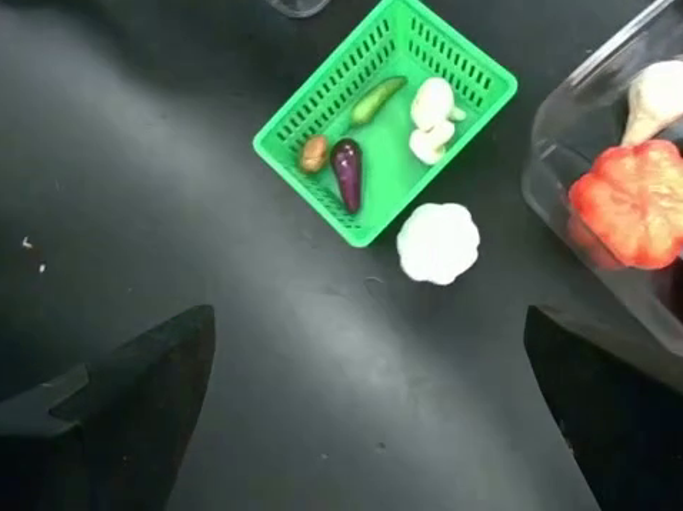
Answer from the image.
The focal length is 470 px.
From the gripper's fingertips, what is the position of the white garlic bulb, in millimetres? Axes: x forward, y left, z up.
214, -58, 26

